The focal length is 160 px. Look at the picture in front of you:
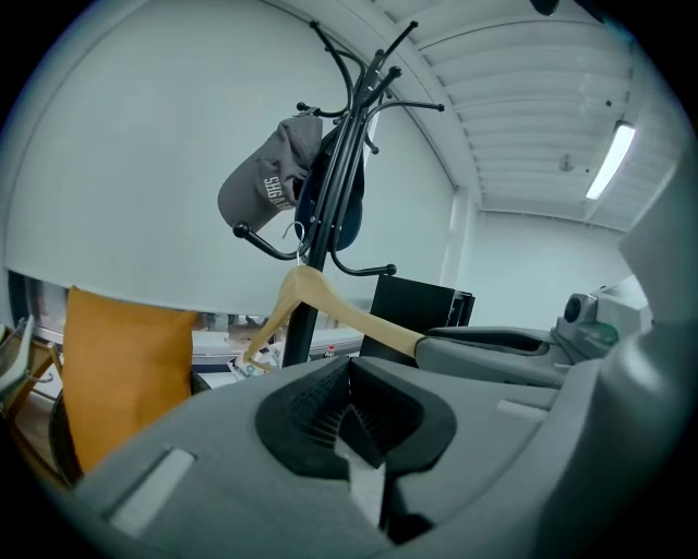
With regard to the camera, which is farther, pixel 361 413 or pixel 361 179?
pixel 361 179

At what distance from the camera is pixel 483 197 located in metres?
2.23

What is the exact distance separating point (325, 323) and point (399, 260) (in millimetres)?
882

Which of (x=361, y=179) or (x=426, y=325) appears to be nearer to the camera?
(x=361, y=179)

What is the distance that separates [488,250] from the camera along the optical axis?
88.00 inches

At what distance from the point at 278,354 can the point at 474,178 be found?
9.752ft

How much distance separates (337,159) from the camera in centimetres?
26.5

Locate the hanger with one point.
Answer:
(328, 307)

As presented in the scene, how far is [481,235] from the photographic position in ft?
7.62

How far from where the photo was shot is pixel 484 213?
7.552 feet

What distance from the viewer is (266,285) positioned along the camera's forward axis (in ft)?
2.15

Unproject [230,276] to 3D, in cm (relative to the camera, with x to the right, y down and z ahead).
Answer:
(-45.5, -0.1, 55.4)

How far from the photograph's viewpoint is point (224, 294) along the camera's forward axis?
54.7cm

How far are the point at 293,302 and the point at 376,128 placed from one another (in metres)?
1.27

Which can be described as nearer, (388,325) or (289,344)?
(388,325)

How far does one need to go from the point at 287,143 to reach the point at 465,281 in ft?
9.22

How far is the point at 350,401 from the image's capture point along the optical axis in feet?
0.33

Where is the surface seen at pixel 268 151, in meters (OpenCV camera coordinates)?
(-0.136, -0.214, 0.223)
